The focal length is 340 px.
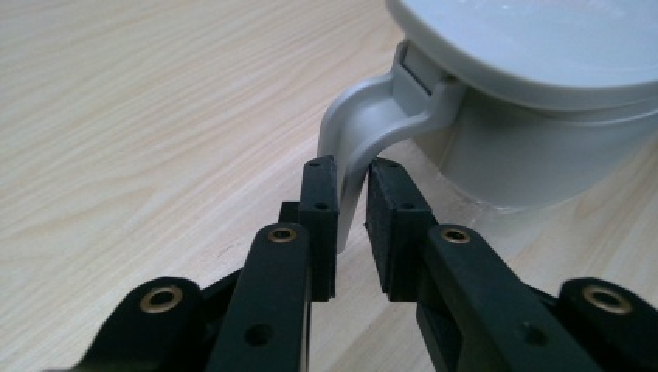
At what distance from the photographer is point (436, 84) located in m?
0.093

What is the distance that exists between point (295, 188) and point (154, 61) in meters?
0.164

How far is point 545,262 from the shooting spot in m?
0.167

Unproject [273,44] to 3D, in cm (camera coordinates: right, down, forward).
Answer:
(-4.5, -11.6, 27.4)

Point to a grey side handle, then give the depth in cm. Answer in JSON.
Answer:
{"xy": [365, 123], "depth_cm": 11.6}

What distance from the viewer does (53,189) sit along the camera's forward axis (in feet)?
0.605

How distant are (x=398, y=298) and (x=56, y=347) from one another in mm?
146

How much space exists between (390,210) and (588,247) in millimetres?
152

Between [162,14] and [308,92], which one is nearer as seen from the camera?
[308,92]

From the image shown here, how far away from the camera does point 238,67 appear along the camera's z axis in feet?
0.836

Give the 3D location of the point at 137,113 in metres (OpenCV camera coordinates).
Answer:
(-0.127, -0.048, 0.222)

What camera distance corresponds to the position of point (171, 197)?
0.603 feet

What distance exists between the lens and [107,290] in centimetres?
15.3

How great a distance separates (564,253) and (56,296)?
244mm

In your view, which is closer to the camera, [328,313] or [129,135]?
[328,313]

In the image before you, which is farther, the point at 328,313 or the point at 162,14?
the point at 162,14

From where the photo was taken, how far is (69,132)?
0.210 meters

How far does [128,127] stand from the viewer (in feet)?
0.701
